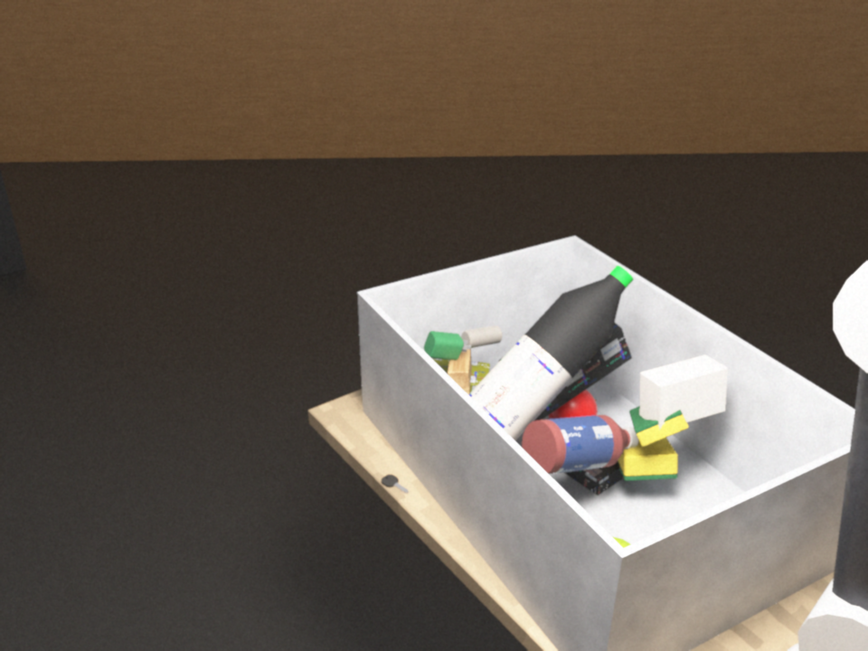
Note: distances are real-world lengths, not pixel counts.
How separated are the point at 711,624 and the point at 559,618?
0.181 m

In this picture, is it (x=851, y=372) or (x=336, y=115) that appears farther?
(x=336, y=115)

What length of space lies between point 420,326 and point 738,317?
217.7 centimetres

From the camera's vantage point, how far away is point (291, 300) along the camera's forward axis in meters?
3.312

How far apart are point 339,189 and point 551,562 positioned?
11.313 ft

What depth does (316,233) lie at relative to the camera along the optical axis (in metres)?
3.815

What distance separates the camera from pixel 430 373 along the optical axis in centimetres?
113.3

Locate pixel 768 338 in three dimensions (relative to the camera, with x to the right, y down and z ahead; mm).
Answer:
(1187, 47, 3102)

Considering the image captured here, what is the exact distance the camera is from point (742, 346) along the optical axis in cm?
117.6

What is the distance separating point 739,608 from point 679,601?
0.424 feet

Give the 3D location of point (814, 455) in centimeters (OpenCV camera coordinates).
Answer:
(48.5, 16.5, 111.4)

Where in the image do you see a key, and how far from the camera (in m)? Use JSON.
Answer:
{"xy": [393, 482], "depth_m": 1.256}

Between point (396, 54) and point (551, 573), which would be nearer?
point (551, 573)

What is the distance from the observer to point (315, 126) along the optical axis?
14.803 feet

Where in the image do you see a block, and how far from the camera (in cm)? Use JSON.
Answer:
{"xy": [461, 371], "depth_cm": 124.7}

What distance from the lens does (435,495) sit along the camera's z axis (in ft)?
4.021

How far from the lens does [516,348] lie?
116.9 centimetres

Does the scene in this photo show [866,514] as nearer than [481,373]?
Yes

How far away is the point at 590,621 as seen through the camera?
36.64 inches
